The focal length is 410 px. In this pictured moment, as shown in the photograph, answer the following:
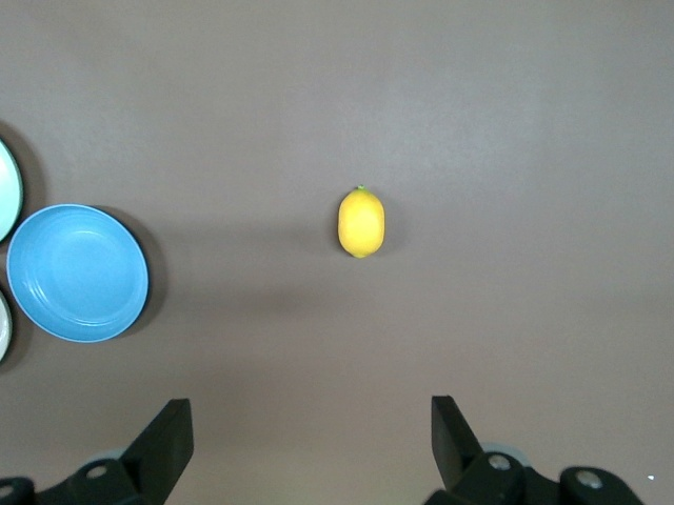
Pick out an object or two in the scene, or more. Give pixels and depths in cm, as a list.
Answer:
- lemon [360, 222]: 50.3 cm

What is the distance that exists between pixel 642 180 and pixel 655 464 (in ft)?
1.400

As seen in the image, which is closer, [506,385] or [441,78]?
[441,78]

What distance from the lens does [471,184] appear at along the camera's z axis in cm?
54.7

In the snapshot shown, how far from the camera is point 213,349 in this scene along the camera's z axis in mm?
601

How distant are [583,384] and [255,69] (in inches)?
25.18

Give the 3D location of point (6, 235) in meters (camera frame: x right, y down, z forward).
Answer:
(-0.477, -0.027, 0.579)

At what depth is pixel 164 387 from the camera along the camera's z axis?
2.016 ft

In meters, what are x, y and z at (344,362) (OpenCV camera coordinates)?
(0.008, 0.159, 0.598)

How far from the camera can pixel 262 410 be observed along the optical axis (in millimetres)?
616

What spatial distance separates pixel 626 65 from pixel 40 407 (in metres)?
0.965

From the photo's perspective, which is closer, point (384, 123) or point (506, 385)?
point (384, 123)

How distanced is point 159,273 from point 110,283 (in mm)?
71

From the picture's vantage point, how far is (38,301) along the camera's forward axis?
58.0 cm

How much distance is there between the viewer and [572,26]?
50.8cm

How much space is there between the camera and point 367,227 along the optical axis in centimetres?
50.3

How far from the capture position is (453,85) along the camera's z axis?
526mm
